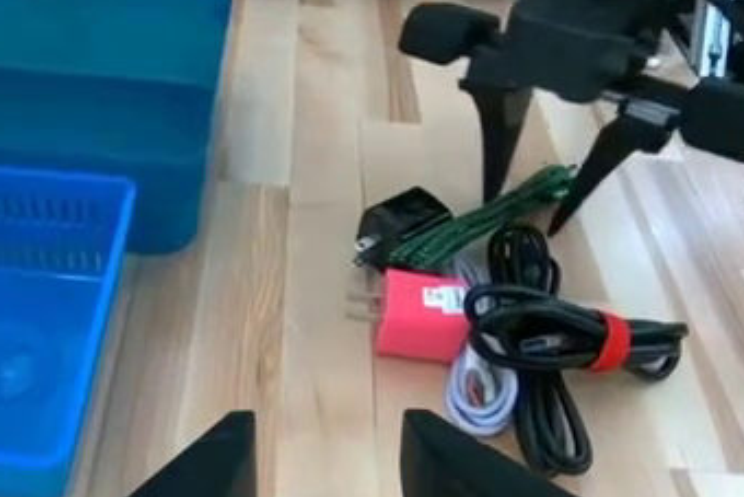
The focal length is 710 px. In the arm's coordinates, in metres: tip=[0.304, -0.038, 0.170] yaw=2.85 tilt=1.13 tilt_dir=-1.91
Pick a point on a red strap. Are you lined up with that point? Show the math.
Red strap: pixel (613, 353)
Where the gripper would land if it went straight down: below the picture
Gap right in the picture: about 0.154 m
Gap up in the picture: about 0.145 m
Picture right, in the arm's axes = (cos(yaw), sin(yaw)) = (cos(2.85), sin(2.85)) = (-0.958, 0.287)
Picture up, in the arm's axes = (-sin(yaw), cos(yaw)) = (-0.287, -0.958)
Move = gap right * picture right + gap up * picture up = 0.154 * (-0.958, 0.287) + 0.145 * (-0.287, -0.958) = (-0.189, -0.095) m
Goal = tip + move = (0.304, -0.038) + (-0.189, -0.095) = (0.115, -0.133) m
Distance to move = sqrt((-0.189)^2 + (-0.095)^2) = 0.212 m
Lined up (within 0.02 m)? 0.212 >= 0.02, so no
